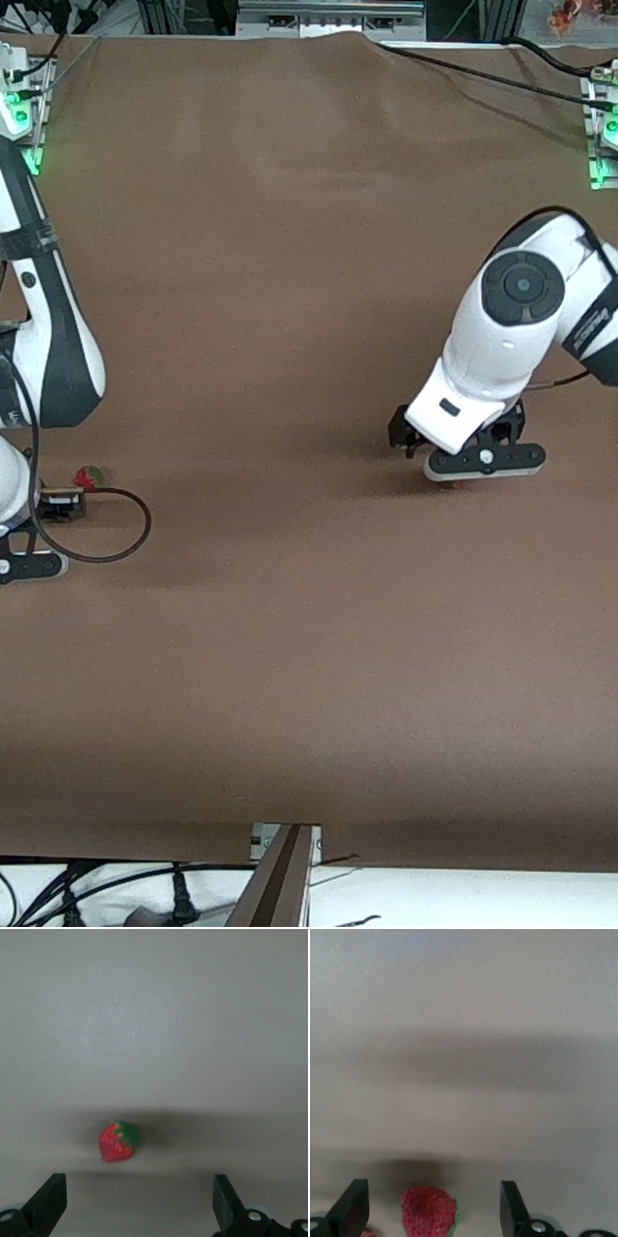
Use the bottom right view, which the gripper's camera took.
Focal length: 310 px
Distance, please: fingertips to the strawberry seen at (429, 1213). Close to 1.4 cm.
